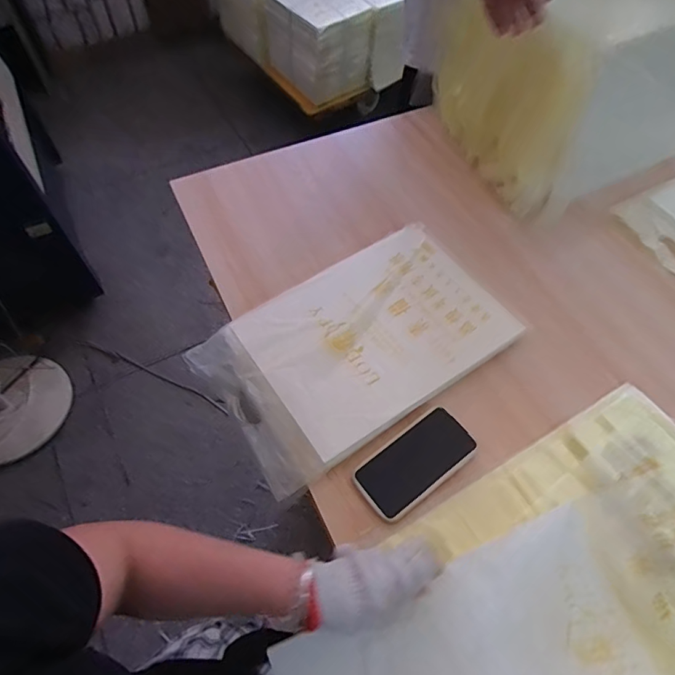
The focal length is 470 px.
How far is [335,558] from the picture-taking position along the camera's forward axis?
460 mm

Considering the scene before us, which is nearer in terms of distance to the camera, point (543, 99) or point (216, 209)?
point (543, 99)

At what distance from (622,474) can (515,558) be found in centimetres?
22.0

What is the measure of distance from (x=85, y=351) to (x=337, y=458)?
1466mm

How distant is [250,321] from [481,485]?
0.403m

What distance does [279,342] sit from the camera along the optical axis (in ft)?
2.262

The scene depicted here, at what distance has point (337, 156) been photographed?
94.2cm

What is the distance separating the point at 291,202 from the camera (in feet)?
2.923

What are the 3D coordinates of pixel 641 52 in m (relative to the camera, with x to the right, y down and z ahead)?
(0.448, -0.419, 0.698)

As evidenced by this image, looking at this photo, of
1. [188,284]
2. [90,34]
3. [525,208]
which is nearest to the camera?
[525,208]

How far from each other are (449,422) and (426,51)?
0.778 metres

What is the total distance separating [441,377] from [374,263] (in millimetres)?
228

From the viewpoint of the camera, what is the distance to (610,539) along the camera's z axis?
0.517 meters

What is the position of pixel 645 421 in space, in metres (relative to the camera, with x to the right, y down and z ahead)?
(0.430, 0.118, 0.638)

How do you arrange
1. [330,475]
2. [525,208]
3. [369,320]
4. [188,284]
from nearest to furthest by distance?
[330,475]
[369,320]
[525,208]
[188,284]

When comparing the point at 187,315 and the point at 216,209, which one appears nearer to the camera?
the point at 216,209

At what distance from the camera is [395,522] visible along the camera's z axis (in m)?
0.574

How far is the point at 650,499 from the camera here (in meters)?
0.580

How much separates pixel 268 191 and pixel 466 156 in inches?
15.63

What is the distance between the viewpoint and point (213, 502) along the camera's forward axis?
1.393m

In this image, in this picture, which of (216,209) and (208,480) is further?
(208,480)

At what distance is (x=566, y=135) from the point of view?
0.747 meters

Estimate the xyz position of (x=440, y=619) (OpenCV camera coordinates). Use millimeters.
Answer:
(103, 283, 452)
